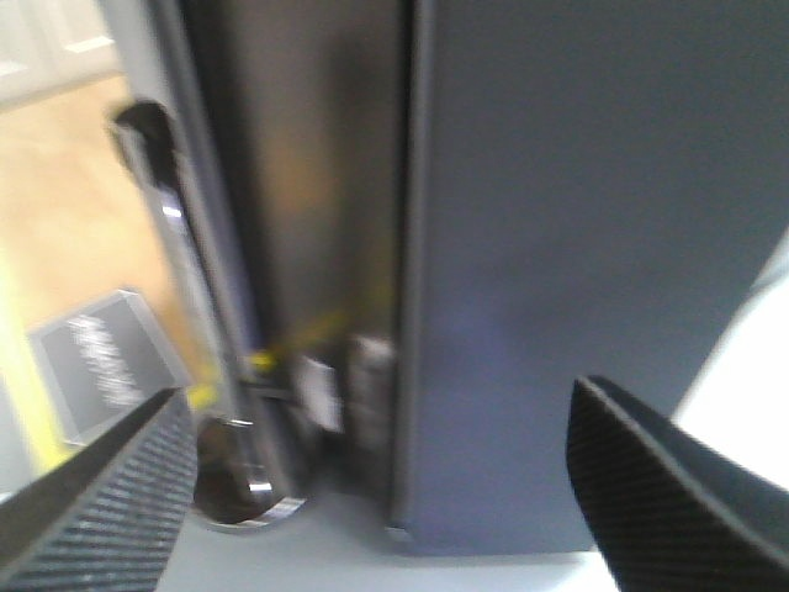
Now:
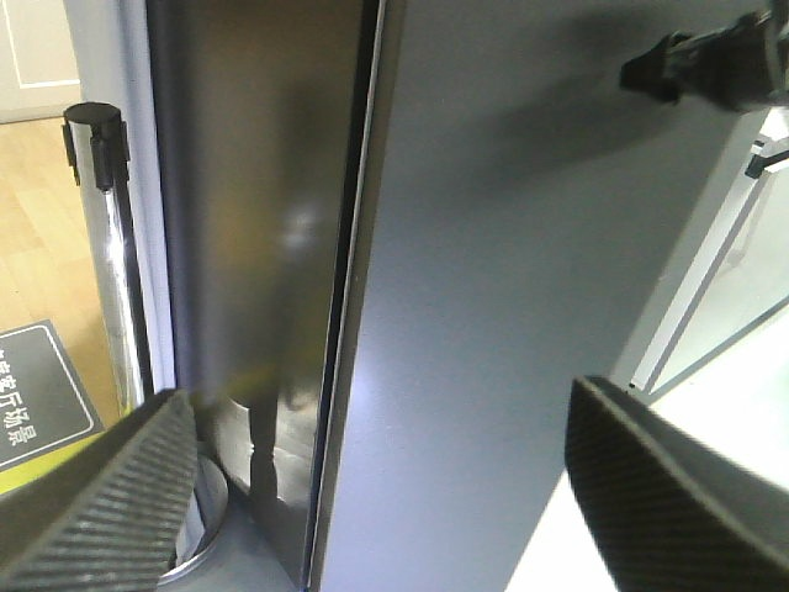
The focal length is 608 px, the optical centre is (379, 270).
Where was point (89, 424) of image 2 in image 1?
[182, 382]
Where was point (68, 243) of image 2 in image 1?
[138, 206]
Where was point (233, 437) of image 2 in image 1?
[314, 389]
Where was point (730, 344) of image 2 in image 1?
out of view
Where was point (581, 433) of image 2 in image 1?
on the gripper
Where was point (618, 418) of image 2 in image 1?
on the gripper
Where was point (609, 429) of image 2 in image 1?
on the gripper
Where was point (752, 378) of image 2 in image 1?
out of view
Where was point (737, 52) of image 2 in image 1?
out of view
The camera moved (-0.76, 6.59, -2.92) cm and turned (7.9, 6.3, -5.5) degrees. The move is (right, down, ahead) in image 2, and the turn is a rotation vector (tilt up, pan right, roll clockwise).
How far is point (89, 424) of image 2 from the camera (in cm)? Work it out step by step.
In image 1: (182, 382)
Lens distortion: small
With the camera's turn undone = (182, 382) rotated by (-7.9, -6.3, 5.5) degrees = (82, 454)
Disparity in y = 454 − 424 = 30 px
Pixels from centre = 454 − 270 = 184 px
Depth = (focal length × move down − pixels from centre × move ahead) ÷ disparity = (608 × 6.59 − 184 × (-2.92)) ÷ 30 = (4006.72 − (-537.28)) ÷ 30 = 4544 ÷ 30 = 151.5 cm
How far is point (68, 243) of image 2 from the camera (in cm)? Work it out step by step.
In image 1: (138, 206)
Lens distortion: small
With the camera's turn undone = (138, 206) rotated by (-7.9, -6.3, 5.5) degrees = (63, 262)
Disparity in y = 262 − 243 = 19 px
Pixels from centre = 262 − 270 = -8 px
Depth = (focal length × move down − pixels from centre × move ahead) ÷ disparity = (608 × 6.59 − (-8) × (-2.92)) ÷ 19 = (4006.72 − 23.36) ÷ 19 = 3983.36 ÷ 19 = 209.7 cm
